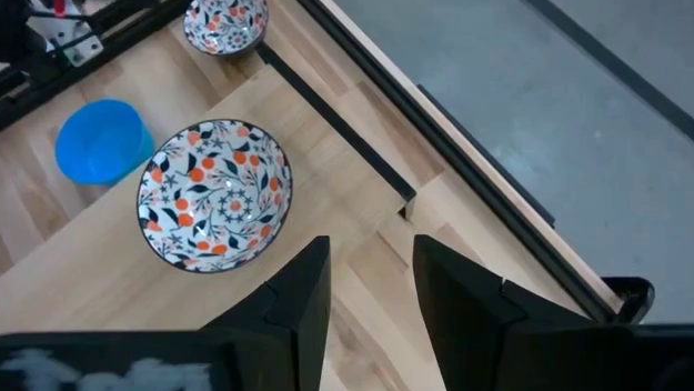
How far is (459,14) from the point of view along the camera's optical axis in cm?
158.3

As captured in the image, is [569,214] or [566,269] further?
[569,214]

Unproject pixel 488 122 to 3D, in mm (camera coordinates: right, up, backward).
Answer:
(563, 291, -1439)

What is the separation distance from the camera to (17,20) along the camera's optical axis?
44.6cm

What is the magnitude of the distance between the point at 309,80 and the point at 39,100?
404 mm

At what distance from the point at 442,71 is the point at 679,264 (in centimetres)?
111.3

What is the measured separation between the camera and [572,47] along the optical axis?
1.514 m

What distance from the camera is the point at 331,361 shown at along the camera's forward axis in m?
0.425

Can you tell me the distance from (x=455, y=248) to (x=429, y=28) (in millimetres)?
1390

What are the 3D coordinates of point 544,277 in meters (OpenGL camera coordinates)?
(0.241, -0.100, -0.439)

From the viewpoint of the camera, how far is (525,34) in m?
1.539

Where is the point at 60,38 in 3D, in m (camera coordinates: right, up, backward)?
(-0.428, 0.235, -0.532)

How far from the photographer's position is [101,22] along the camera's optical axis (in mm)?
547

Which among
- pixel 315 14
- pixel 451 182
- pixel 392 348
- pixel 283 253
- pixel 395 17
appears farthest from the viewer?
pixel 395 17

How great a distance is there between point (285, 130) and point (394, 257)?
213mm

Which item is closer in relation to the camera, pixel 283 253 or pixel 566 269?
pixel 283 253

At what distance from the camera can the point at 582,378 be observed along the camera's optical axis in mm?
44

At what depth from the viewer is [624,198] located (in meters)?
1.334

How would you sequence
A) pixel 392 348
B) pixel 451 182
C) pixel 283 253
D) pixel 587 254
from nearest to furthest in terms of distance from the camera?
pixel 283 253 < pixel 392 348 < pixel 451 182 < pixel 587 254

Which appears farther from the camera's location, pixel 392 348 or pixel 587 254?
pixel 587 254

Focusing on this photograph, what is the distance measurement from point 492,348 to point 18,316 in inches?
16.02

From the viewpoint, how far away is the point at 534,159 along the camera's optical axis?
4.561 feet

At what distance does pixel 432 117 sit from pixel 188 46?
38.7 centimetres
